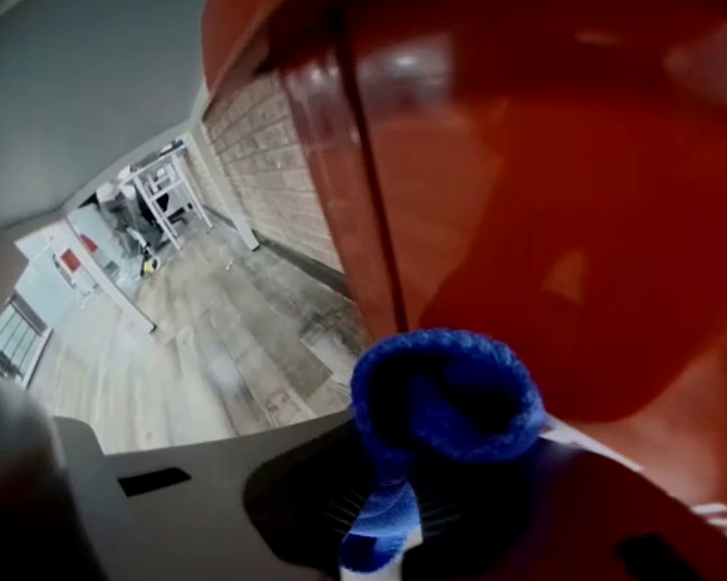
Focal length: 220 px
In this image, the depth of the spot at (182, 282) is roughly 124.1 centimetres.
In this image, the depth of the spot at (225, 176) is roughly 103.4 centimetres.
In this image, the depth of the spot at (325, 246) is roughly 65.0 centimetres.
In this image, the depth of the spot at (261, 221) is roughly 98.9 centimetres.
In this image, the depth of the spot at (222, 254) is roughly 133.4 centimetres.
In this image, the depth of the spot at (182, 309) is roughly 101.4 centimetres.
